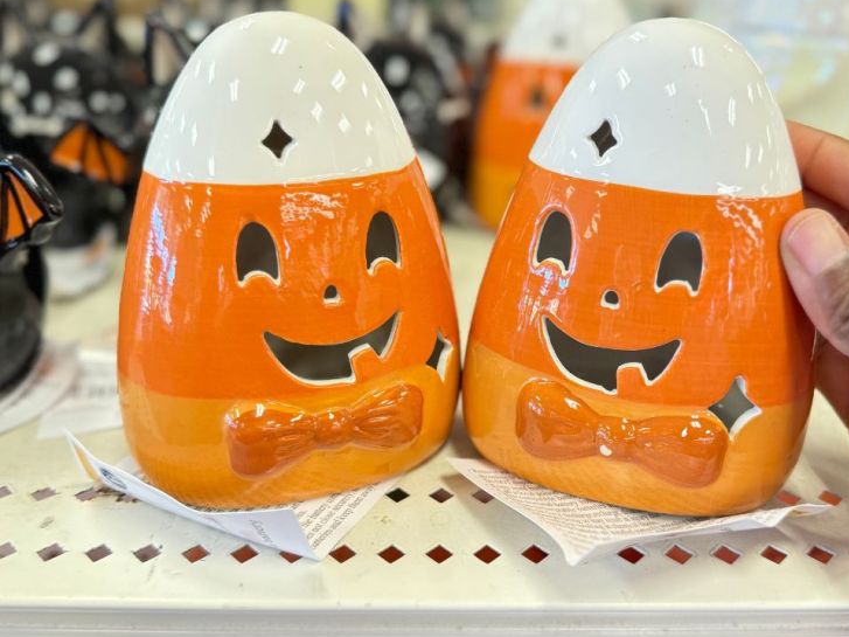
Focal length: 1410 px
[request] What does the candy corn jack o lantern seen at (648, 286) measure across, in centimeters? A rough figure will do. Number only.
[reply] 7
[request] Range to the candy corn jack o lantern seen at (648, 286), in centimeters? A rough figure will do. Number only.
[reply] 33
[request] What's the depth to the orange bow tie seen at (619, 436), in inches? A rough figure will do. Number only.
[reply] 13
